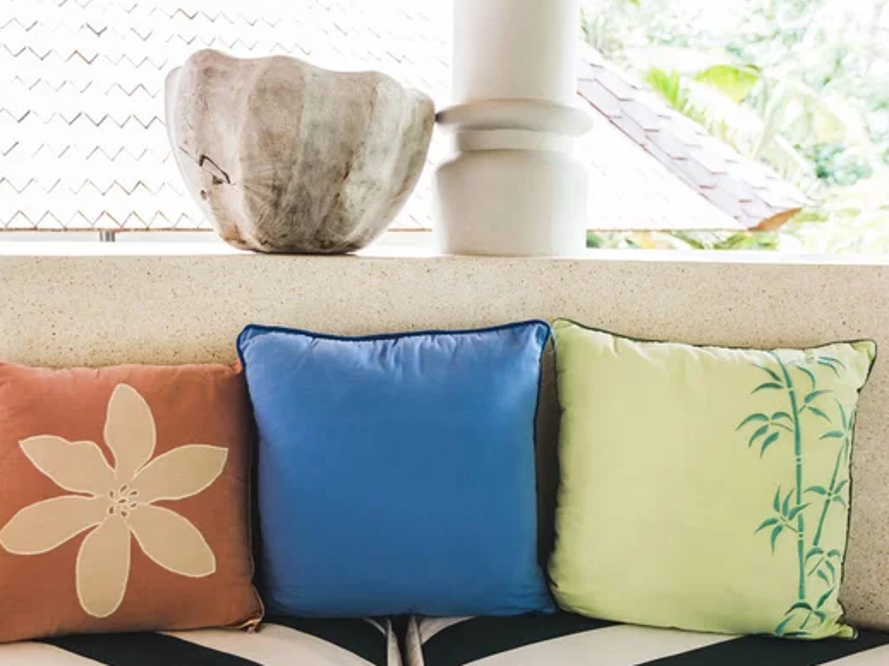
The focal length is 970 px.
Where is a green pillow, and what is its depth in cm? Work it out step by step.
Location: (704, 483)
Edge pixels: (563, 424), (845, 541)
Span in pixels = sqrt((845 - 563)**2 + (541 - 424)**2) = 305 px
Actual span ~ 44.1 cm
Depth = focal length * actual span / span in pixels = 970 * 44.1 / 305 = 140.3 cm
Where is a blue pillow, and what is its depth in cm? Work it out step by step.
Location: (397, 469)
Edge pixels: (253, 325), (524, 610)
Span in pixels = sqrt((524 - 253)**2 + (610 - 325)**2) = 393 px
Actual span ~ 57.3 cm
Depth = focal length * actual span / span in pixels = 970 * 57.3 / 393 = 141.4 cm
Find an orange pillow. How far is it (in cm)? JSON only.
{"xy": [114, 500], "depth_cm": 138.3}
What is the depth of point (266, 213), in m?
1.606
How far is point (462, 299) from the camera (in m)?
1.629
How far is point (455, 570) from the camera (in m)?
1.404
